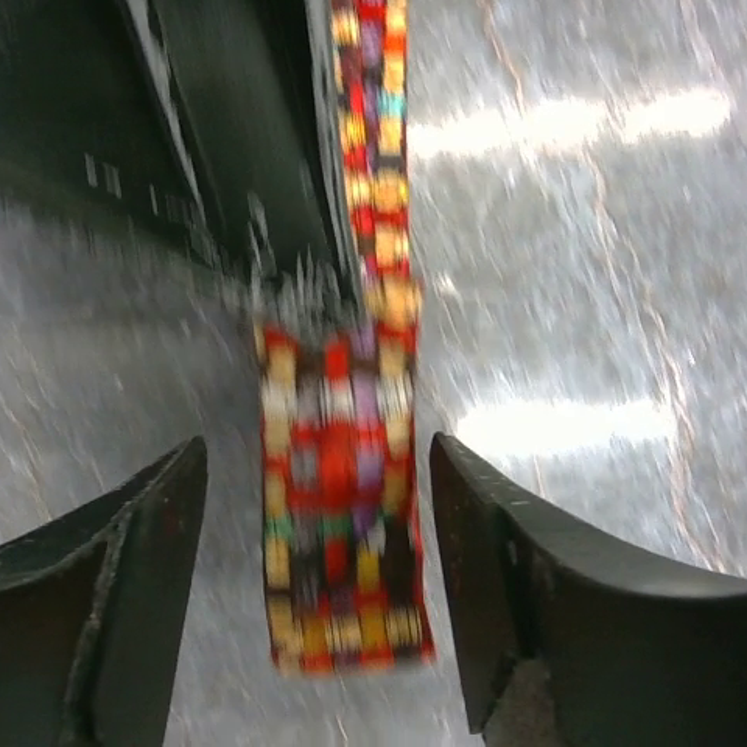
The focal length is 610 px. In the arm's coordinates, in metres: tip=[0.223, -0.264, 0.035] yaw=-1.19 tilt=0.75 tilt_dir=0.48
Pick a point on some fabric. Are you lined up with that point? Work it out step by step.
Fabric: pixel (341, 520)
Going straight down, the gripper lands at: (318, 452)
Gap right in the picture ≈ 0.007 m
Gap up in the picture ≈ -0.010 m
Picture right, in the arm's axes = (cos(yaw), sin(yaw)) = (cos(-1.19), sin(-1.19)) = (0.372, -0.928)
Picture up, in the arm's axes = (-sin(yaw), cos(yaw)) = (0.928, 0.372)
Move = gap right * picture right + gap up * picture up = 0.007 * (0.372, -0.928) + (-0.010) * (0.928, 0.372) = (-0.007, -0.010) m
Goal = tip + move = (0.223, -0.264) + (-0.007, -0.010) = (0.216, -0.274) m
Distance to move = sqrt((-0.007)^2 + (-0.010)^2) = 0.012 m
Lined up (within 0.02 m)? 0.012 < 0.02, so yes
